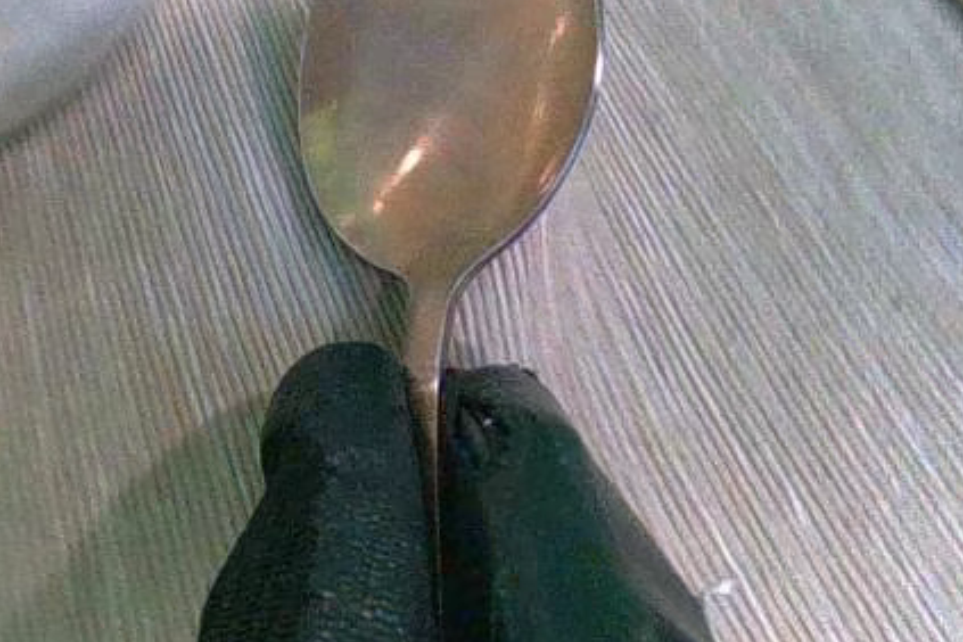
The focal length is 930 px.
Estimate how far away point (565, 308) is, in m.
0.119
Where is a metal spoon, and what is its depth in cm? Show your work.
Pixel: (449, 35)
Endpoints: (299, 131), (547, 197)
Size in pixels = √((547 - 299)² + (197 - 131)²) = 257 px
True size ≈ 3.1 cm
Distance = focal length · true size / size in pixels = 930 · 3.1 / 257 = 11.2 cm
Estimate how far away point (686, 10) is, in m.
0.135
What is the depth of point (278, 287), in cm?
12.1
